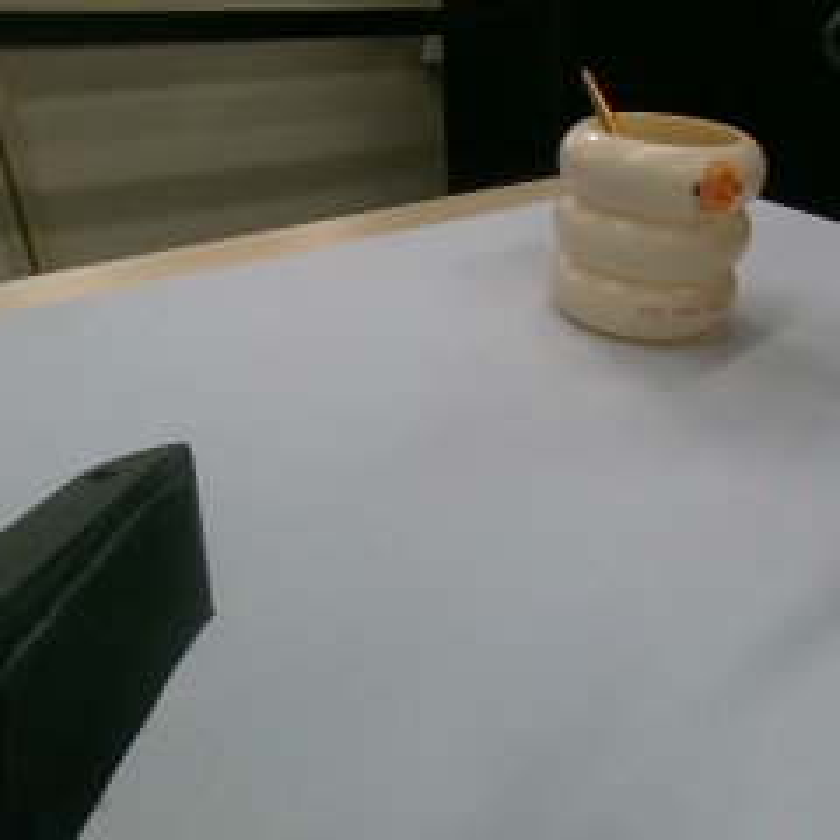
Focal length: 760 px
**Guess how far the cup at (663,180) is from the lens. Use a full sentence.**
In camera coordinates, the cup at (663,180) has a depth of 34.3 centimeters.

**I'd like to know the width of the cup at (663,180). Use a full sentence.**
The cup at (663,180) is approximately 9.7 centimeters in width.

